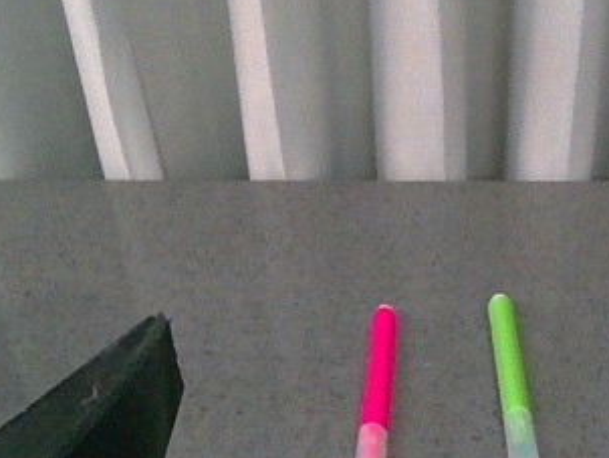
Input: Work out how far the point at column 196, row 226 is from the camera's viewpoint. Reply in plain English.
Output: Around 25.0 inches.
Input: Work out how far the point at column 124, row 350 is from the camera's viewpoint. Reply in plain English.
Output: Around 3.8 inches.
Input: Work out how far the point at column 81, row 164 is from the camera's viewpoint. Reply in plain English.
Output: Around 29.6 inches.
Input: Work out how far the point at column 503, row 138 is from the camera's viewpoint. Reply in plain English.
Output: Around 26.3 inches.
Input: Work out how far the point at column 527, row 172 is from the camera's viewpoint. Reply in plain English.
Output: Around 25.7 inches.
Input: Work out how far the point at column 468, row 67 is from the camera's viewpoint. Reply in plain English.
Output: Around 24.6 inches.
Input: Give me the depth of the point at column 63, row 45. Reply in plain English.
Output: Its depth is about 26.9 inches.
